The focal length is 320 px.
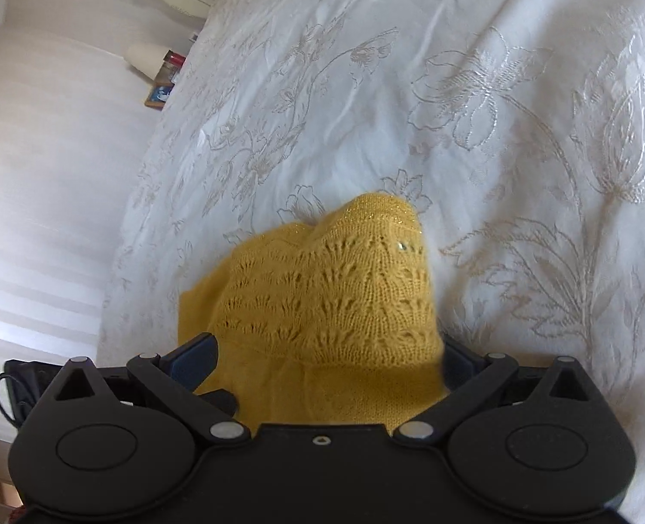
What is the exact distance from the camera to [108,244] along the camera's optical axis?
3.781 feet

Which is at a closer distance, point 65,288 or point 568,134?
point 568,134

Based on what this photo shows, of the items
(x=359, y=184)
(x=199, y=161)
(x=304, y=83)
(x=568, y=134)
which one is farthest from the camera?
(x=199, y=161)

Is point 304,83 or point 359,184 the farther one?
point 304,83

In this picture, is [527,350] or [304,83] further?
[304,83]

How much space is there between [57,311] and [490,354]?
1.41 metres

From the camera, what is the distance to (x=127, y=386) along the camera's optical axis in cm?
7.7

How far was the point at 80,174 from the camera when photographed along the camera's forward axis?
1.07 meters

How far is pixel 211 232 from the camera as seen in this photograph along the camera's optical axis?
11.10 inches

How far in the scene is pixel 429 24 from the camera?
13.8cm

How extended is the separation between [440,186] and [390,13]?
0.15m

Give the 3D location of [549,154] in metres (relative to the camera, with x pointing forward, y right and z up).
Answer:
(0.084, 0.077, 0.037)

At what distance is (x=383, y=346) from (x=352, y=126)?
0.12m

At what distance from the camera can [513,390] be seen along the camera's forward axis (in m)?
0.07

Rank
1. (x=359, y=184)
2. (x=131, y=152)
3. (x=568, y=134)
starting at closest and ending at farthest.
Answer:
(x=568, y=134) < (x=359, y=184) < (x=131, y=152)

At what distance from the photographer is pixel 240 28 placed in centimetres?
54.6

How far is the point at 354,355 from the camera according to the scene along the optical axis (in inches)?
4.08

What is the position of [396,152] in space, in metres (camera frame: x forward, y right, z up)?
(0.139, 0.034, 0.050)

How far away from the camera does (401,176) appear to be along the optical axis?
0.13 meters

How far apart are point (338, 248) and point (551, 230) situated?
0.244 ft

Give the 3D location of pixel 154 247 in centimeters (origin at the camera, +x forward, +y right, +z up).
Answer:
(48.1, -27.9, 2.4)

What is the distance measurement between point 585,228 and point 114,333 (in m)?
0.71

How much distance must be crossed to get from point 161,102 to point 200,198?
4.642ft
